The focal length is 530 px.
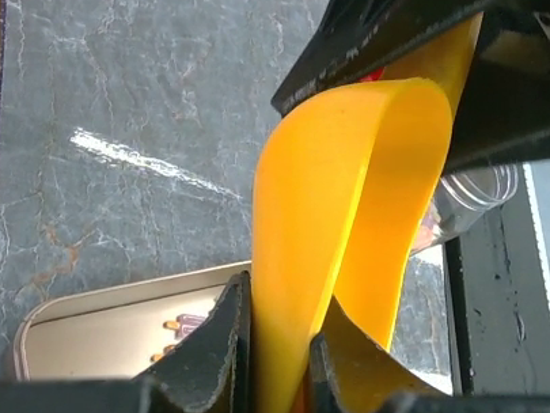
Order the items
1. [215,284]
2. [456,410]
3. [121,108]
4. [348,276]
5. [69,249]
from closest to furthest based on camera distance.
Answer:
1. [456,410]
2. [348,276]
3. [69,249]
4. [215,284]
5. [121,108]

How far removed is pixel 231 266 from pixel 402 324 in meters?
0.158

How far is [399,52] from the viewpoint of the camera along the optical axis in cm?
14.0

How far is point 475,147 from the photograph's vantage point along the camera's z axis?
0.163 metres

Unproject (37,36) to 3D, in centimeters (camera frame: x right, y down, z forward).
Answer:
(-15.5, -11.1, 35.2)

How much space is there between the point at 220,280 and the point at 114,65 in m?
0.167

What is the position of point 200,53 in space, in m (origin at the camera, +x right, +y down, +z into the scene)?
(-0.058, -0.119, 0.418)

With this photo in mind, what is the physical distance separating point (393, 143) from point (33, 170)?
0.776 ft

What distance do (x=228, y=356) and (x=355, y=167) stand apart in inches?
1.90

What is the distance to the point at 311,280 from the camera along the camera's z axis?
0.102 metres

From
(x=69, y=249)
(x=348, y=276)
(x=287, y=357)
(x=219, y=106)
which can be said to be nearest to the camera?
(x=287, y=357)

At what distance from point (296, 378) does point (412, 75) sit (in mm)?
98

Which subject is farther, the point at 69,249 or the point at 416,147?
the point at 69,249

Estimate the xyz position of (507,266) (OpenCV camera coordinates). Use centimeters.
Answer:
(22.2, 5.8, 50.1)

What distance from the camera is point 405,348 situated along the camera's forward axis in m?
0.400

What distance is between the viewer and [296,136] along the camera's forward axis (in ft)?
0.418

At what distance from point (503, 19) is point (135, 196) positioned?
0.241 m

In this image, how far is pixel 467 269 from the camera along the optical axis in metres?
0.474

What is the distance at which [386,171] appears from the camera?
0.162 metres

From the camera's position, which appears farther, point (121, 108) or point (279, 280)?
point (121, 108)

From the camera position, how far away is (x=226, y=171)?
384 mm

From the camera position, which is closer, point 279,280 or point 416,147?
point 279,280

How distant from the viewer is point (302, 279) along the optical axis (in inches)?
4.07
